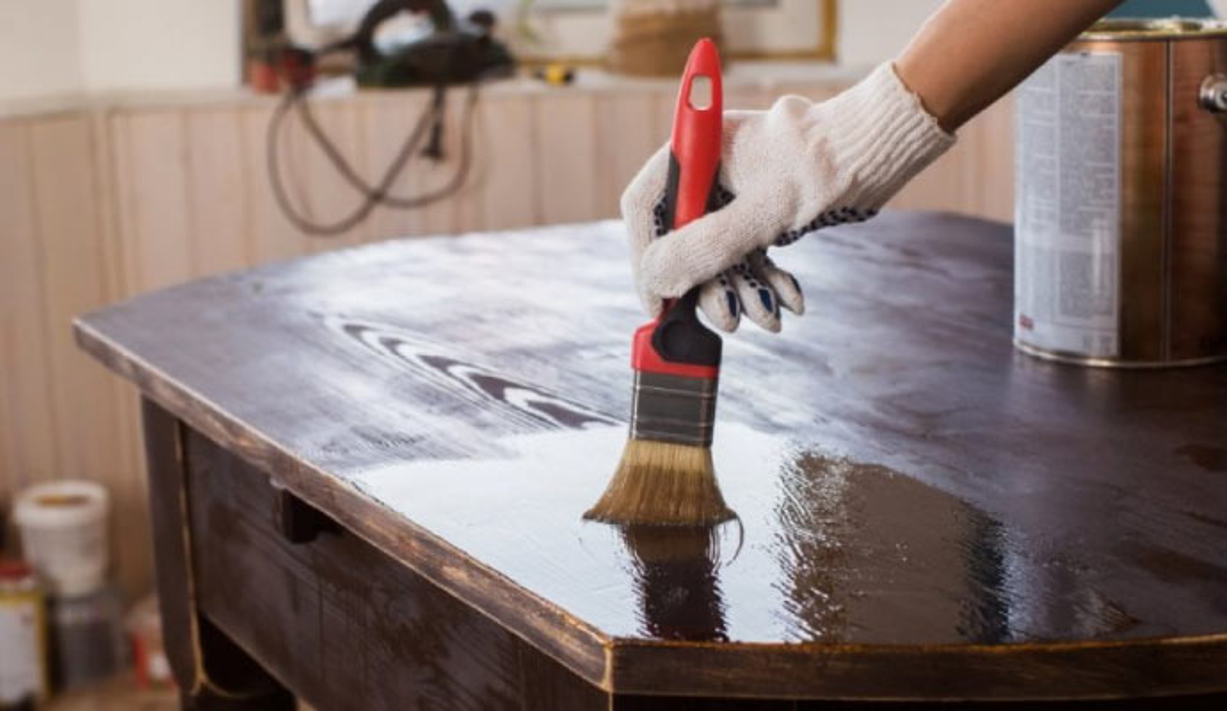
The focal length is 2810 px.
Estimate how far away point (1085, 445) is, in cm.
148.9
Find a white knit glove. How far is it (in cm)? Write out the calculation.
Location: (779, 194)
Edges: (641, 290), (918, 102)
Apparent span = √((918 - 641)² + (290 - 102)²) = 335 px
Real span ≈ 17.4 cm
Depth = focal length × real span / apparent span = 2810 × 17.4 / 335 = 146.0 cm
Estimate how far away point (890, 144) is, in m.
1.469
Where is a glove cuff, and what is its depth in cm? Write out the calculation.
Location: (881, 137)
Edges: (874, 208), (888, 63)
Apparent span = √((888 - 874)² + (208 - 63)²) = 146 px
Real span ≈ 7.7 cm
Depth = focal length × real span / apparent span = 2810 × 7.7 / 146 = 148.2 cm
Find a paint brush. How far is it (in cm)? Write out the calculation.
Location: (676, 345)
Edges: (658, 523), (705, 39)
Apparent span = √((705 - 658)² + (523 - 39)²) = 486 px
Real span ≈ 24.6 cm
Depth = focal length × real span / apparent span = 2810 × 24.6 / 486 = 142.2 cm
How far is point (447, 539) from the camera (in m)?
1.407
